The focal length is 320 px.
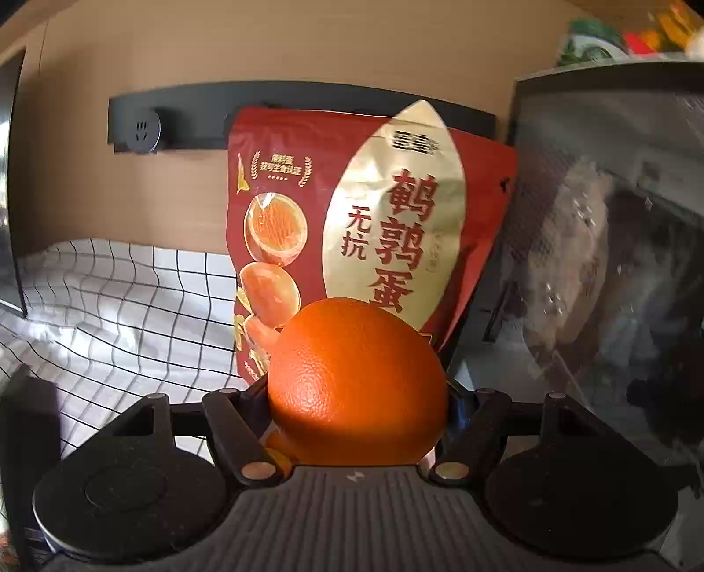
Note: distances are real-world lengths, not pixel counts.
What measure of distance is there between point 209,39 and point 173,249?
0.960 feet

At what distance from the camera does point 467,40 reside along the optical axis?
0.262 metres

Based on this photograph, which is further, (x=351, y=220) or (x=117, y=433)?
(x=351, y=220)

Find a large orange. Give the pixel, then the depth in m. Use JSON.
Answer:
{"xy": [357, 383], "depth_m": 0.094}

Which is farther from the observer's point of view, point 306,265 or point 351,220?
point 306,265

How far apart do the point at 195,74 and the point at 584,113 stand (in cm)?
39.9

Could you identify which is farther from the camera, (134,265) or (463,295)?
(134,265)

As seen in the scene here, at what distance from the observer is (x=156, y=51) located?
0.274 m

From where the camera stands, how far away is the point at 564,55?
0.616 ft

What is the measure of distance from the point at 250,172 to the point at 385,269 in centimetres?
16.4

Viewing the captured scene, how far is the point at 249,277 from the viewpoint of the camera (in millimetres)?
340

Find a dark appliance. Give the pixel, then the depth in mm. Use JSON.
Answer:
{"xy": [607, 264], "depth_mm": 158}

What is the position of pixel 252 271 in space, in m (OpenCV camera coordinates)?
(-0.108, -0.027, 0.334)

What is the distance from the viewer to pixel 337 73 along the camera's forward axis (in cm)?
29.3

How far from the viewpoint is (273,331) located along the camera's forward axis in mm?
347

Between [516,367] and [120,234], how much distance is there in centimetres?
58.6

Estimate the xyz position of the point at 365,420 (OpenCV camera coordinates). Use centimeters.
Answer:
(0.3, 3.6, 9.2)

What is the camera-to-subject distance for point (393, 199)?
266mm

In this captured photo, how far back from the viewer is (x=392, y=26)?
0.262 metres
